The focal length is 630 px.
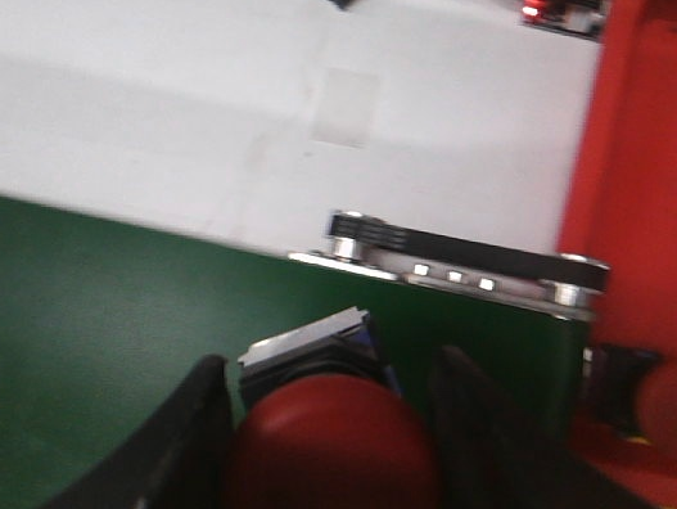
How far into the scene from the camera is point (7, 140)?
0.333m

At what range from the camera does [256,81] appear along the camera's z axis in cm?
33.6

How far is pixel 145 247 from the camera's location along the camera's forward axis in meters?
0.259

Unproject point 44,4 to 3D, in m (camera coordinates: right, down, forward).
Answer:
(-0.160, -0.136, 0.339)

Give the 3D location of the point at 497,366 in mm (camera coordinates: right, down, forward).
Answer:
(63, 44, 253)

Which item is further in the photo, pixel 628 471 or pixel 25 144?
pixel 25 144

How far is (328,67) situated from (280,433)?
10.73 inches

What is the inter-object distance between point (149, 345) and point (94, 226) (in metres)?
0.054

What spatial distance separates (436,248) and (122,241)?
13.1cm

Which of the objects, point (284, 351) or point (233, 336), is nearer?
point (284, 351)

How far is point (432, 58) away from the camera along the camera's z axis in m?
0.335

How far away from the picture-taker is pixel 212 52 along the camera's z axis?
1.106ft

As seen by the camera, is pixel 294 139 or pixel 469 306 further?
pixel 294 139

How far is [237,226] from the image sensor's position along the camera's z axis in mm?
330

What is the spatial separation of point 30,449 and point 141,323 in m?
0.066

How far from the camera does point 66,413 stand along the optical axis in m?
0.257

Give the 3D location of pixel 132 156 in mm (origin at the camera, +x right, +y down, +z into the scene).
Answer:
(-109, -52, 332)

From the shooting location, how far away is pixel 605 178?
0.325m

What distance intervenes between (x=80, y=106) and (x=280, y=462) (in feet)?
0.966

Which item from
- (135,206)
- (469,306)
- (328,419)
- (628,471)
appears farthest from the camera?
(135,206)

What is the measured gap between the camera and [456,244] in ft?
0.879

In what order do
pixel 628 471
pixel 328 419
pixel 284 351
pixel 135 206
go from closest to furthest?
1. pixel 328 419
2. pixel 284 351
3. pixel 628 471
4. pixel 135 206

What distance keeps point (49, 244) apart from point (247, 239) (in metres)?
0.099
